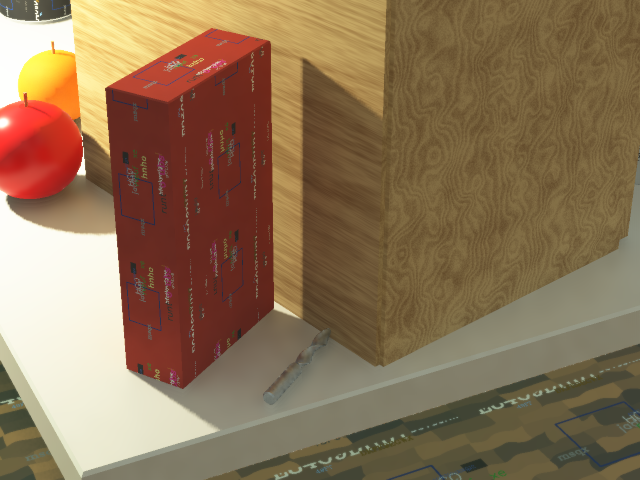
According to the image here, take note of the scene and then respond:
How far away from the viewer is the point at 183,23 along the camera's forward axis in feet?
2.77

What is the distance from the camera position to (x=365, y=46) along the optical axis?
0.72m

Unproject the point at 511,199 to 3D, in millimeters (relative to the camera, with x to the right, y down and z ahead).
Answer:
(113, -24, 824)

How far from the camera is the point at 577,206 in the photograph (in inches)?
34.37

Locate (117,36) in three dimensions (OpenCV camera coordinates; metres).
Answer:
(-0.132, -0.133, 0.909)

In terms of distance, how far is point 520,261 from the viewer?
2.805 ft

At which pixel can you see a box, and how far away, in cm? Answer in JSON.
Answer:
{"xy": [193, 202], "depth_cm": 74.2}

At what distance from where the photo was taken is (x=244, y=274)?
0.81 m

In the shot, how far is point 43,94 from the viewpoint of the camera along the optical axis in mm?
1057

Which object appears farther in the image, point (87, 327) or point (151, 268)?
point (87, 327)

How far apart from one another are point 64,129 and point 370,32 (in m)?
0.32

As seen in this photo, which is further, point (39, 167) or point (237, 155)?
point (39, 167)

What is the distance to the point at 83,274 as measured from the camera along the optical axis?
89.2 cm

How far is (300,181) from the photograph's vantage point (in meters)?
0.80

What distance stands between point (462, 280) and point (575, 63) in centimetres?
14.3

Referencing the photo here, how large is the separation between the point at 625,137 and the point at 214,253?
0.28m

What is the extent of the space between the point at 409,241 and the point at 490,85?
0.10 meters
